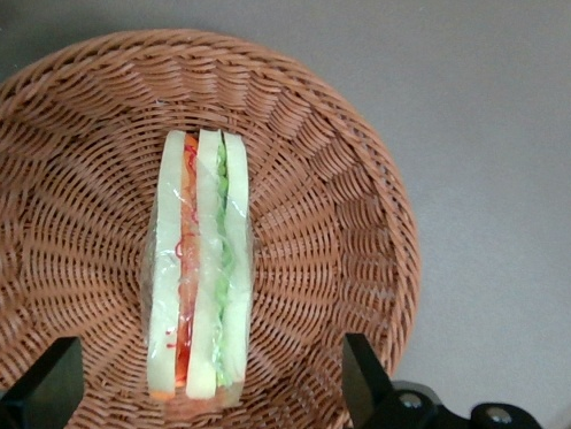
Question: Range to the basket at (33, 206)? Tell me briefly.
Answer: Roughly 27.8 cm from the viewpoint.

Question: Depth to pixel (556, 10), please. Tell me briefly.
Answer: Close to 30.7 cm.

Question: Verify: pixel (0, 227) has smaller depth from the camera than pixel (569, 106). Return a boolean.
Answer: True

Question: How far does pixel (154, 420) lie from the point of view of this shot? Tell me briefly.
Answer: Roughly 30.9 cm.

